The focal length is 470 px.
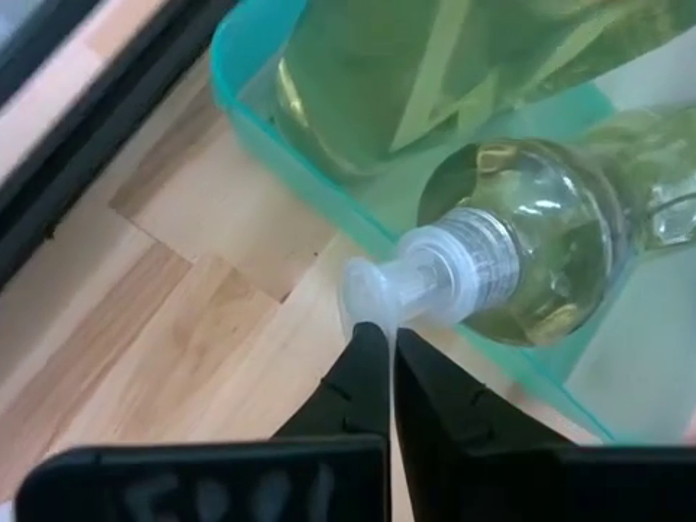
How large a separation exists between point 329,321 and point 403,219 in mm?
60

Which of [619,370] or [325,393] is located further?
[619,370]

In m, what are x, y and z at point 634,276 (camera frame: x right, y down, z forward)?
(0.169, 0.009, 0.273)

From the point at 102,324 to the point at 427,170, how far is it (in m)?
0.162

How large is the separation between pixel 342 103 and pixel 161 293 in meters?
0.115

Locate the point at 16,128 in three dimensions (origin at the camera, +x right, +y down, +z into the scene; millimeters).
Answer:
(-128, -51, 181)

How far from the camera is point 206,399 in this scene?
204mm

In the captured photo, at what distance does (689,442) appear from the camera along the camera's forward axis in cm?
29.7

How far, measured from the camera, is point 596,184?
0.467ft

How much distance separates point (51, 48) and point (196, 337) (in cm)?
13.3

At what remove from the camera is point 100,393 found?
192mm

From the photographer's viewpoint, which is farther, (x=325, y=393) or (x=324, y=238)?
(x=324, y=238)

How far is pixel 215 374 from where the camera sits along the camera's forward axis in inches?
8.12

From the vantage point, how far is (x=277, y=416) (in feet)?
0.700

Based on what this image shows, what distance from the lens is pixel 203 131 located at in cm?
20.7

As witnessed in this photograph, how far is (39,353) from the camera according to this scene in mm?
187

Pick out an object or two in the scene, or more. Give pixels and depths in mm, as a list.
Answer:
- tray (248,102): 204 mm

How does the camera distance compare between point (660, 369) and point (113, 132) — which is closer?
point (113, 132)
